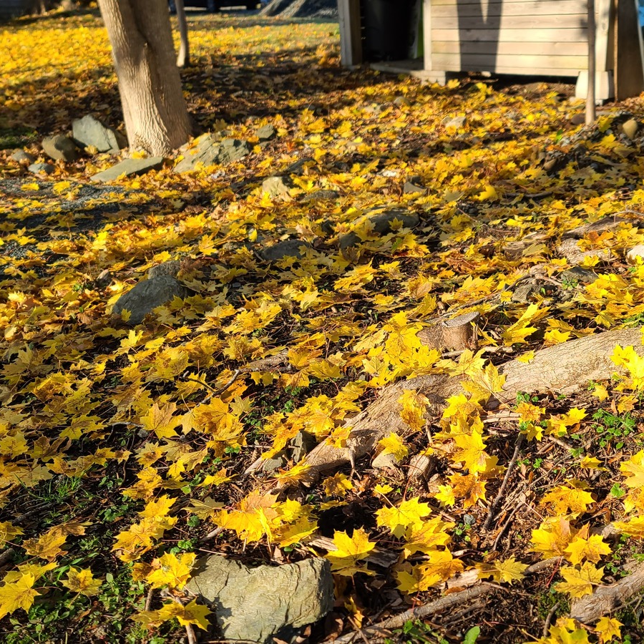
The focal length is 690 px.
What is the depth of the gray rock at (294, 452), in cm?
253.1
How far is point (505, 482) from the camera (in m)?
2.19
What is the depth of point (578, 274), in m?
3.37
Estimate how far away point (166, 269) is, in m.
4.21
